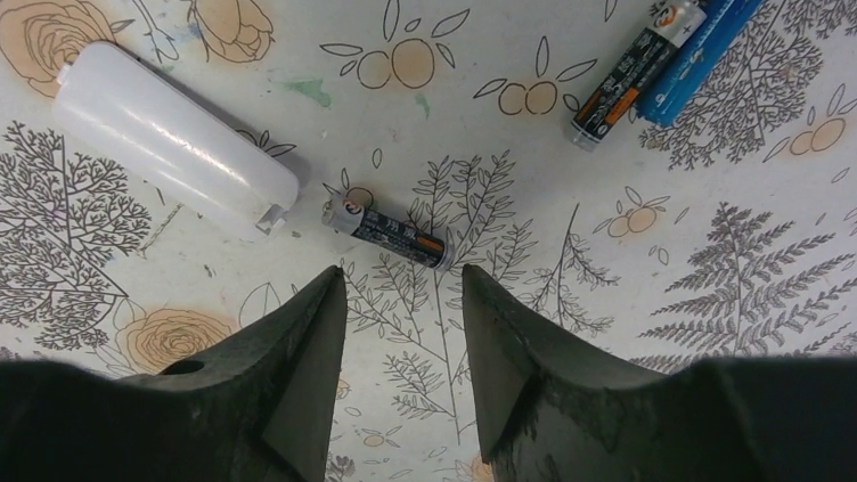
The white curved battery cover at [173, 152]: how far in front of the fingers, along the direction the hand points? The white curved battery cover at [173, 152]: 0.009 metres.
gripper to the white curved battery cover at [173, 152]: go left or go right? Going by the photo, left.
